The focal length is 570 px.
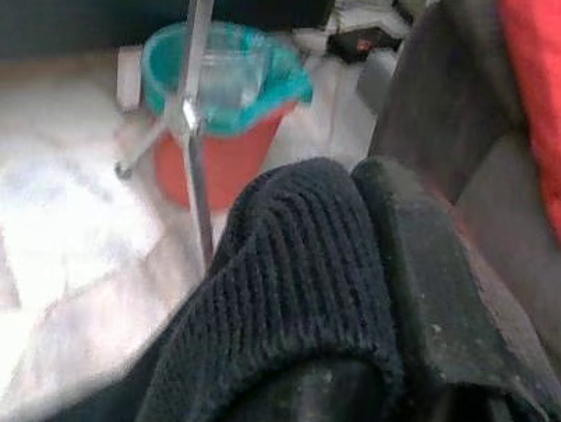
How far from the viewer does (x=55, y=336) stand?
83.3cm

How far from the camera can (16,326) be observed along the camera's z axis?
2.724ft

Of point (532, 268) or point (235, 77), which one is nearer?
point (532, 268)

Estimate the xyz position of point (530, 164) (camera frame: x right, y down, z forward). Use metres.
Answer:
(0.302, -0.057, 0.683)

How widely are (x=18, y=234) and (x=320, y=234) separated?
3.210 ft

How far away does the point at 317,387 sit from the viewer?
0.08 meters

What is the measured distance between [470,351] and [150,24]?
3.211 ft

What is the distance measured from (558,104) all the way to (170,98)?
468mm

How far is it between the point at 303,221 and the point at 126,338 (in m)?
0.84

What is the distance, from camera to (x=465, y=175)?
0.80 m

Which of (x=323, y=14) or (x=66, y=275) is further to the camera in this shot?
(x=323, y=14)

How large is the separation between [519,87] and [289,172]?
655 mm

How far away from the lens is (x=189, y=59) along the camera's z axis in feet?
2.26

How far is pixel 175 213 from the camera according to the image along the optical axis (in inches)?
40.96

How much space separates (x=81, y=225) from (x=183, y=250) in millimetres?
183

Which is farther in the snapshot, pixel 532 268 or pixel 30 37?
pixel 30 37

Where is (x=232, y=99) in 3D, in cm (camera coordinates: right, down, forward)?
(-7.7, -17.9, 90.2)

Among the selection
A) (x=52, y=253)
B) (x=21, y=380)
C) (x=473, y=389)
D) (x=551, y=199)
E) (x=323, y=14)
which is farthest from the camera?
(x=323, y=14)

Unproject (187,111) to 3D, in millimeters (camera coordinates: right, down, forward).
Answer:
(-122, -132, 740)

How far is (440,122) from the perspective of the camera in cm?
82.2

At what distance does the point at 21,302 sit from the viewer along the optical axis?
858mm

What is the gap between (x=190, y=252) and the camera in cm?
98.9

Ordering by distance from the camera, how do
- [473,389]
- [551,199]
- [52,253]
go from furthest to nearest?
[52,253], [551,199], [473,389]
